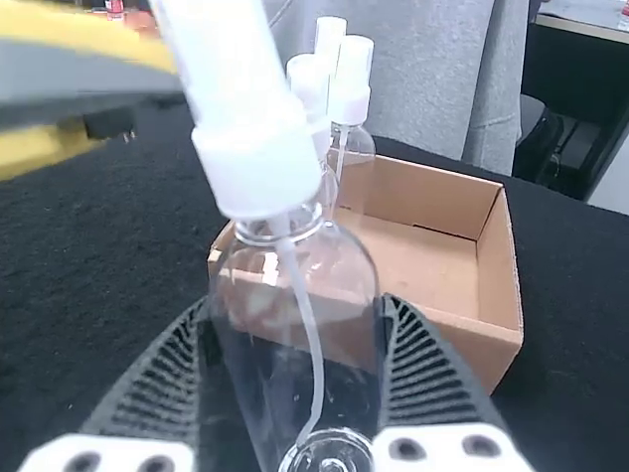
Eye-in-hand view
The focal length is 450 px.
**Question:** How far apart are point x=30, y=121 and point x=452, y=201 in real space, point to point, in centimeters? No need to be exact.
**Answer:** 27 cm

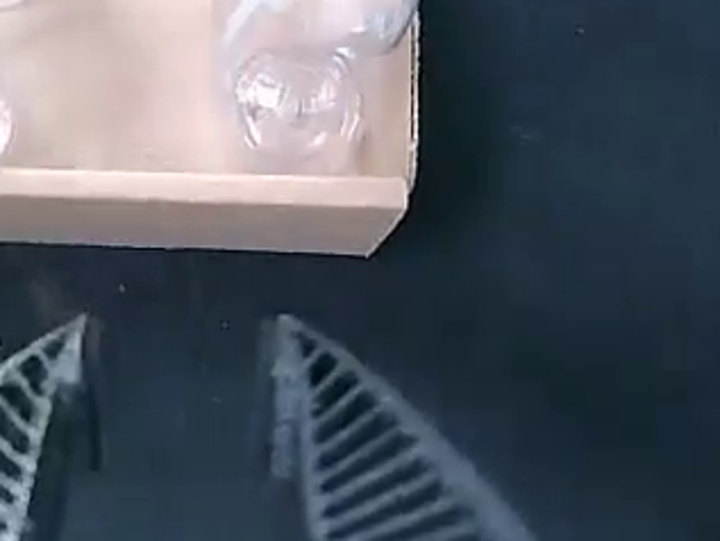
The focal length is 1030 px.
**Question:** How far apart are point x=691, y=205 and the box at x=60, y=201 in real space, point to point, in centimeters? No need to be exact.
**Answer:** 17 cm

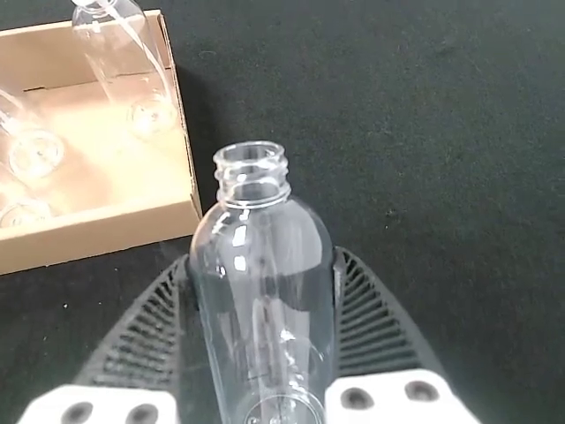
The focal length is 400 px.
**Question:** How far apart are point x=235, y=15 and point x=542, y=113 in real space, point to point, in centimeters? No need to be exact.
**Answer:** 26 cm

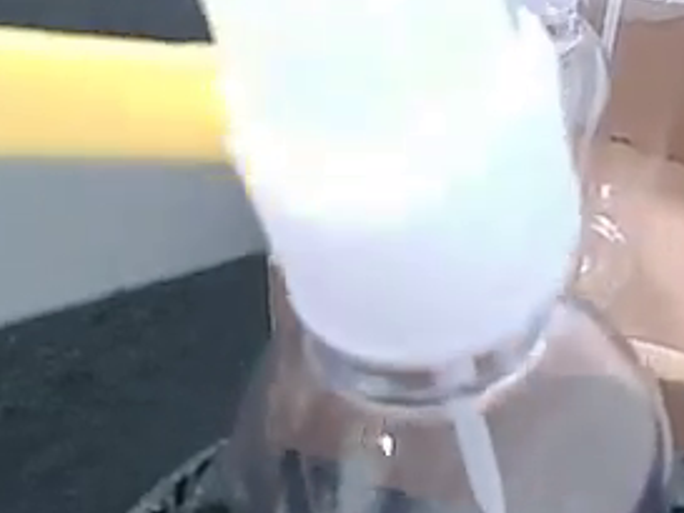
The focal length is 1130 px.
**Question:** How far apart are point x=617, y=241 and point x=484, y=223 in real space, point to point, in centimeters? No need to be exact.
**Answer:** 22 cm

